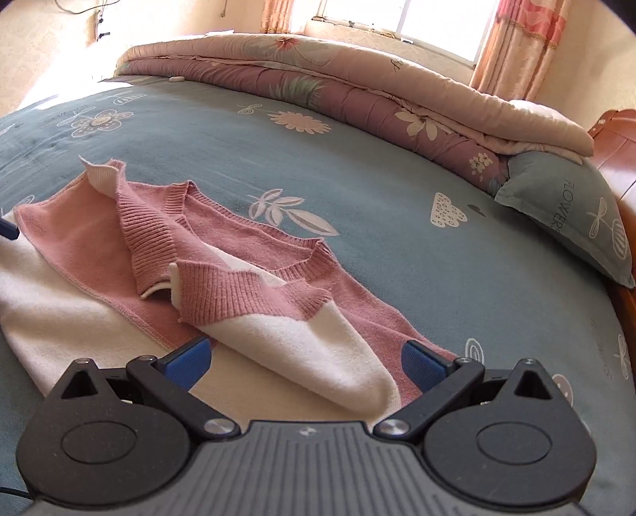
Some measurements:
1. Looking at this photo, is the point at (213,83) farther from the camera than the point at (511,82)? Write 1 for yes and 0 for no.
0
2. Estimate depth: the point at (298,206).
0.371 m
3. How far is the point at (464,149) from me, looking through this camera?
0.607 m
4. distance from camera to the point at (530,401)?
0.056 m
5. How far does the camera sit from the point at (245,247)?
0.292 m
6. Tell me how far into the scene the point at (172,272) sits, measured from the camera.
0.188 m
